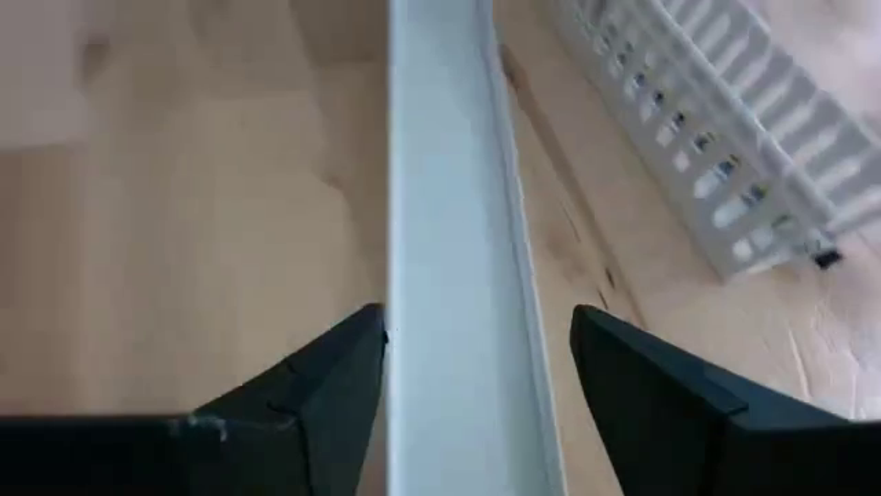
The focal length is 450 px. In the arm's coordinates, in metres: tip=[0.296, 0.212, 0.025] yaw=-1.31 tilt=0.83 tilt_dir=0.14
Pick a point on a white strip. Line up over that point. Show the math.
White strip: pixel (441, 138)
Spot straight below the gripper: (457, 362)
Offset right in the image: about -0.006 m
Offset up in the image: about 0.094 m
Image right, in the arm's axes = (cos(yaw), sin(yaw)) = (cos(-1.31), sin(-1.31)) = (0.258, -0.966)
Image up, in the arm's axes = (-sin(yaw), cos(yaw)) = (0.966, 0.258)
Move = offset right * image right + offset up * image up = -0.006 * (0.258, -0.966) + 0.094 * (0.966, 0.258) = (0.089, 0.030) m
Target = tip + move = (0.296, 0.212) + (0.089, 0.030) = (0.385, 0.242) m
Length of the move = sqrt(0.089^2 + 0.030^2) = 0.094 m
Already lined up (within 0.02 m)? 0.094 >= 0.02, so no
